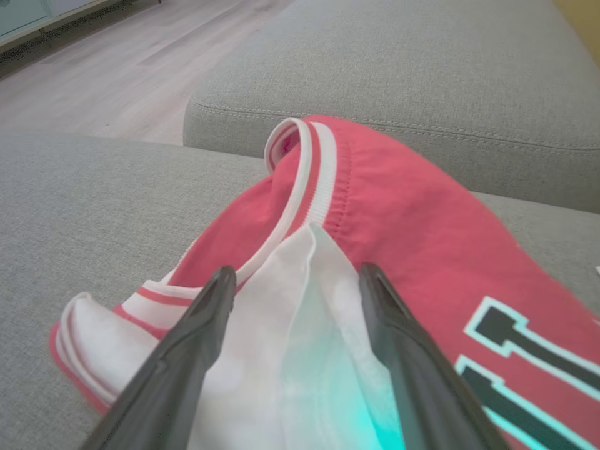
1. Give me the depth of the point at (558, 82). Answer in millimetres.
356
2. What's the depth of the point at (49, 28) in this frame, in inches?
74.6
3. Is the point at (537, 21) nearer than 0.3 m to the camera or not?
No
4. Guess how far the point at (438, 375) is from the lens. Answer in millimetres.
64
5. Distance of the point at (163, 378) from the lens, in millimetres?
64
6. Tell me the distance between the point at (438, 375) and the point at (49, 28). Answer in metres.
2.723
